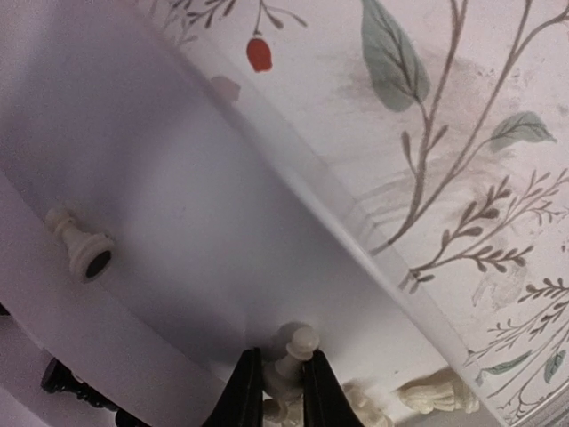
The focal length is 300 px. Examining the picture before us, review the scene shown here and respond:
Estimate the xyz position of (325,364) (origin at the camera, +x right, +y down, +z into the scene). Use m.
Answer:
(0.013, 0.045, 0.079)

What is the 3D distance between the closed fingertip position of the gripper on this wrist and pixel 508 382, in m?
0.117

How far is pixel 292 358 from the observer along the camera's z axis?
0.084 metres

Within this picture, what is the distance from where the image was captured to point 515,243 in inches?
2.99

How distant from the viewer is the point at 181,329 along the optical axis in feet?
0.294

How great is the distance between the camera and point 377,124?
6.7cm

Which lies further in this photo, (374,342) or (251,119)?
(374,342)

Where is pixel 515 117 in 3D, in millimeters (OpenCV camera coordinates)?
(63, -24, 63)

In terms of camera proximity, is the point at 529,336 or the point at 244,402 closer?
the point at 244,402

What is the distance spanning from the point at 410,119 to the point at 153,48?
0.208 ft

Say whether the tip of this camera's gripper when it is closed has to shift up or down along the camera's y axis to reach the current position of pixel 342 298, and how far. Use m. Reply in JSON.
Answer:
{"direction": "up", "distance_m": 0.026}

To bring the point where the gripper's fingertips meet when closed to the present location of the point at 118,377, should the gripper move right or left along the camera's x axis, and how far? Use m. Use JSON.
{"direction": "left", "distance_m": 0.046}

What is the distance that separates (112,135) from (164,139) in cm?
1.6

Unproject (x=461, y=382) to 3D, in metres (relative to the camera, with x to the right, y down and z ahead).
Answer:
(0.074, 0.071, 0.095)

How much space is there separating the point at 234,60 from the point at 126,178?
0.041 meters

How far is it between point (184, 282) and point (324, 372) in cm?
4.7

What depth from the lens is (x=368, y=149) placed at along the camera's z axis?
6.9 cm

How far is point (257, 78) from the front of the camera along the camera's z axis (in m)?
0.064

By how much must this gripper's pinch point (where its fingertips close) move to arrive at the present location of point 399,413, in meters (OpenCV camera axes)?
(0.051, 0.038, 0.012)

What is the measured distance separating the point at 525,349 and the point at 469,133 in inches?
4.16

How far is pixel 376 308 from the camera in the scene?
0.275 feet

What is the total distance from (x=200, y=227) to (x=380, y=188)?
1.83 inches

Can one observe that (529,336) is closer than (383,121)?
No

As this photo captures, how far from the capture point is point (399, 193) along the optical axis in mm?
73

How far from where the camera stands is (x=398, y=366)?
0.307ft
